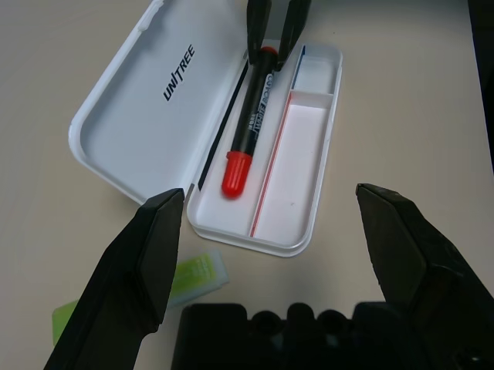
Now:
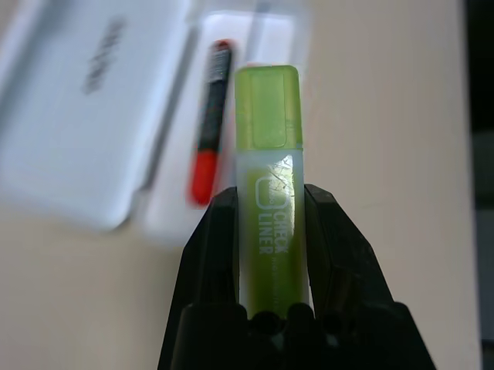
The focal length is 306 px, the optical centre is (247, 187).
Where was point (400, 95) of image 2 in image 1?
[425, 125]
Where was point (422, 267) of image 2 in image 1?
hidden
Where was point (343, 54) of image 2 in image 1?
[373, 91]
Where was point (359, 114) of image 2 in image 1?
[389, 139]
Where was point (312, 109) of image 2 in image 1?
[347, 134]
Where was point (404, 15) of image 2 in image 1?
[424, 63]
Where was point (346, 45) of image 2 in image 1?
[375, 84]
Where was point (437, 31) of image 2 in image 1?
[454, 76]
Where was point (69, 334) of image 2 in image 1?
hidden
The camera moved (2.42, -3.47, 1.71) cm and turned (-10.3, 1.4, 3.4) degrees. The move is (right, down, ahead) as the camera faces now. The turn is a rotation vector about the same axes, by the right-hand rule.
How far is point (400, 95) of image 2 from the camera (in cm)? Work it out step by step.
Match in image 1: (425, 125)
Lens distortion: small
With the camera's turn undone = (425, 125) rotated by (10.3, -1.4, -3.4) degrees = (419, 55)
Parallax in y = 55 - 95 = -40 px
Pixels from centre = 55 - 187 = -132 px
Depth = (focal length * move down - pixels from centre * move ahead) / parallax = (306 * (-3.47) - (-132) * 1.71) / (-40) = (-1061.82 - (-225.72)) / (-40) = -836.1 / (-40) = 20.9 cm
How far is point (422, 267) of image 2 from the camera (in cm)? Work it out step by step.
Match in image 1: hidden, so can't triangulate
Estimated depth: about 17.7 cm
